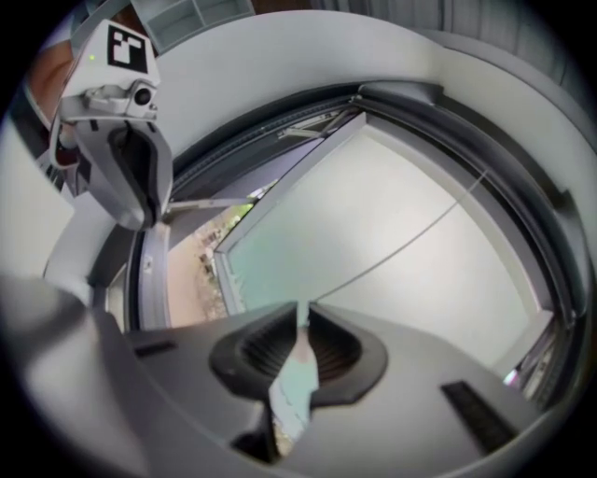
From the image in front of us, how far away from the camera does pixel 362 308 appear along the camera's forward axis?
0.920ft

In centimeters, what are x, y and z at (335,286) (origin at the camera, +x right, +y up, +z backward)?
(8.2, -12.2, -32.4)

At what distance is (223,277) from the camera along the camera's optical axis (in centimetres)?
48.8

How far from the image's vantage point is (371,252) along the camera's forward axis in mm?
302

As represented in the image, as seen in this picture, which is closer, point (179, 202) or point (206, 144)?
point (206, 144)

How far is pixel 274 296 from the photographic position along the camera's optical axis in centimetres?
39.7

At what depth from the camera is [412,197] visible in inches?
11.01

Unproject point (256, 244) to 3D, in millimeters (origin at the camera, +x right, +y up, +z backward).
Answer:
(-165, -31, -494)

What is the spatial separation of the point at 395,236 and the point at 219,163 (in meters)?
0.466

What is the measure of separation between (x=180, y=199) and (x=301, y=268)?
411 mm

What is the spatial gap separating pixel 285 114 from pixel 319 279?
441mm

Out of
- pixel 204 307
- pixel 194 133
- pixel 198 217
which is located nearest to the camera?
pixel 194 133

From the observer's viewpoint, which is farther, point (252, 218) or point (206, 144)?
point (252, 218)

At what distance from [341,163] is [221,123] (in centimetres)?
37.0

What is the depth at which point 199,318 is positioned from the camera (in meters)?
1.133

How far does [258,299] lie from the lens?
423 mm

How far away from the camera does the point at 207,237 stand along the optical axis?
1.939 metres

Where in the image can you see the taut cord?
(405,246)
